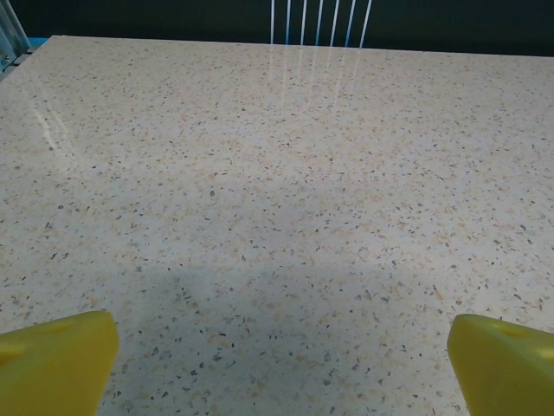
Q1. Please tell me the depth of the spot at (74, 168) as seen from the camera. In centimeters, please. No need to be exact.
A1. Looks like 25 cm.

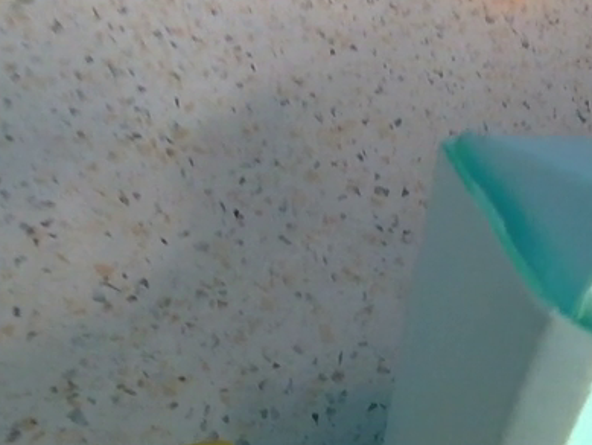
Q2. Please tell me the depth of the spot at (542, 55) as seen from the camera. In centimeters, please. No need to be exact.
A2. Looks like 23 cm.

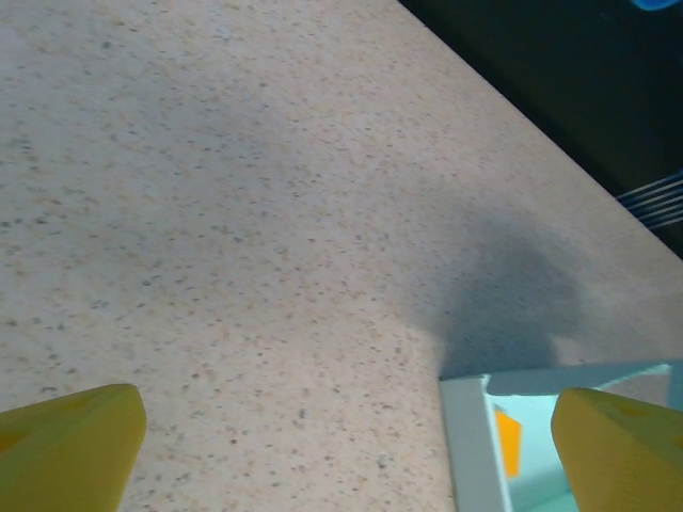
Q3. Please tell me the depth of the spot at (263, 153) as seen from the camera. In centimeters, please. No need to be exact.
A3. Looks like 27 cm.

